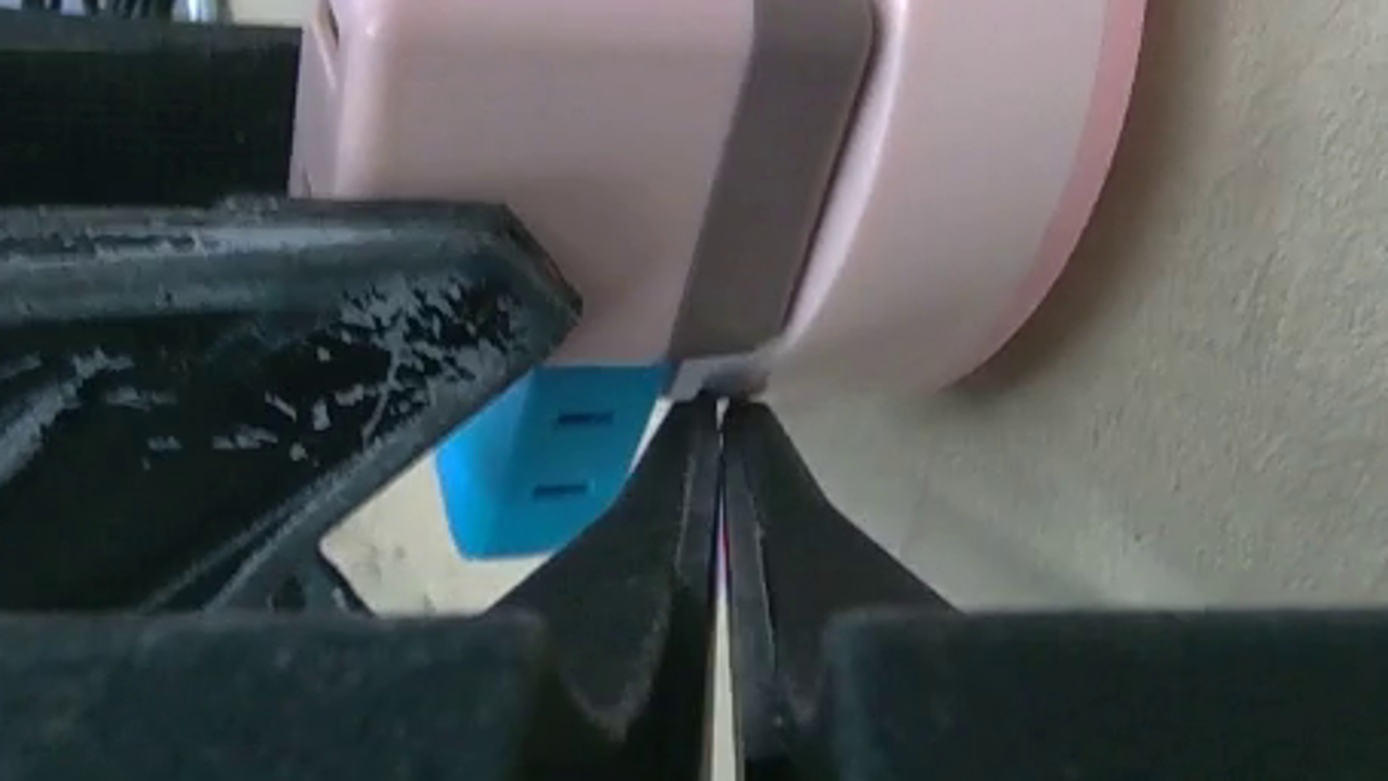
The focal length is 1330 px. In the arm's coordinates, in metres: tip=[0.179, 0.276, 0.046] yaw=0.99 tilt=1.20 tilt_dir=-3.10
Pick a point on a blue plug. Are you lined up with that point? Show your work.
Blue plug: pixel (541, 453)
Going straight down, the gripper lands at: (957, 412)
Gap right in the image ≈ -0.016 m
Gap up in the image ≈ -0.003 m
Image right, in the arm's axes = (cos(yaw), sin(yaw)) = (cos(0.99), sin(0.99)) = (0.549, 0.836)
Image up, in the arm's axes = (-sin(yaw), cos(yaw)) = (-0.836, 0.549)
Move = gap right · image right + gap up · image up = -0.016 · (0.549, 0.836) + (-0.003) · (-0.836, 0.549) = (-0.006, -0.015) m
New position = tip + move = (0.179, 0.276) + (-0.006, -0.015) = (0.173, 0.261) m
Length of the move = √((-0.006)² + (-0.015)²) = 0.016 m
Lined up (within 0.02 m)? 0.016 < 0.02, so yes
